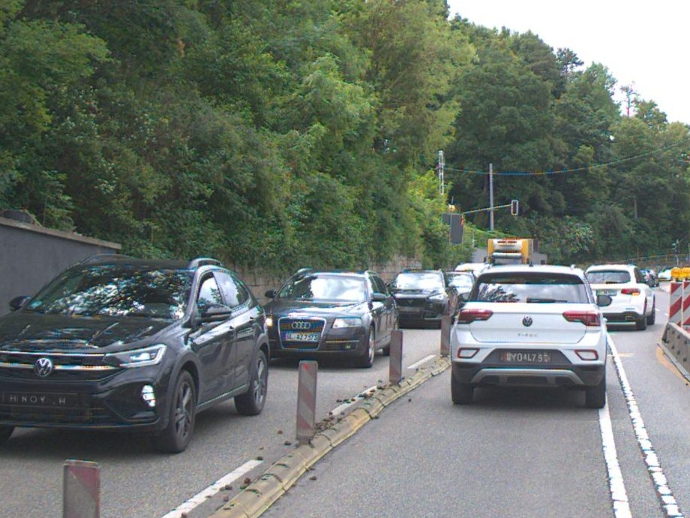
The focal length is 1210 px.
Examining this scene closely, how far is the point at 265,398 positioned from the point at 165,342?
9.72 feet

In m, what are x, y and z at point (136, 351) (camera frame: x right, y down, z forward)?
(-1.64, 0.70, 9.92)

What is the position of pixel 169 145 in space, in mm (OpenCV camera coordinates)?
(-3178, -1984, 22710)

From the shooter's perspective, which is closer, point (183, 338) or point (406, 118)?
point (183, 338)

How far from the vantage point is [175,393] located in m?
9.92

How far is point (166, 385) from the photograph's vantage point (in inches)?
390

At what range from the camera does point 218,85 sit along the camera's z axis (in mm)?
30486

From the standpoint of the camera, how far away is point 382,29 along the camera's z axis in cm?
4702

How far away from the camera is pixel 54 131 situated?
873 inches

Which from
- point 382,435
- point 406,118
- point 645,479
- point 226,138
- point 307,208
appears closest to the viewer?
point 645,479

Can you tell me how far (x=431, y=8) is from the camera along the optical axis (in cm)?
4819

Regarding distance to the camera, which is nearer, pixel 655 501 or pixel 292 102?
pixel 655 501

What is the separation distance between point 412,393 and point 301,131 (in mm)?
19313

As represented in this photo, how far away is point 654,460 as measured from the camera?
384 inches

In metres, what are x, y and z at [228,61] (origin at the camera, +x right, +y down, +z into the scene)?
(-2.84, -4.63, 30.39)

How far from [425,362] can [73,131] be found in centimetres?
698

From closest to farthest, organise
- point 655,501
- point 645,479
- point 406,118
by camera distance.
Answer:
point 655,501, point 645,479, point 406,118

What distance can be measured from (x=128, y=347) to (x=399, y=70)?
1628 inches

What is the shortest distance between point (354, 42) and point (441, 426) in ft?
118

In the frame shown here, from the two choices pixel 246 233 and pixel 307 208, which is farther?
pixel 307 208

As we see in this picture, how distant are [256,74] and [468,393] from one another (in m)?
20.1

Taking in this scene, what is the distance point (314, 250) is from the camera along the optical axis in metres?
34.6

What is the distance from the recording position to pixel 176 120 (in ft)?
76.2
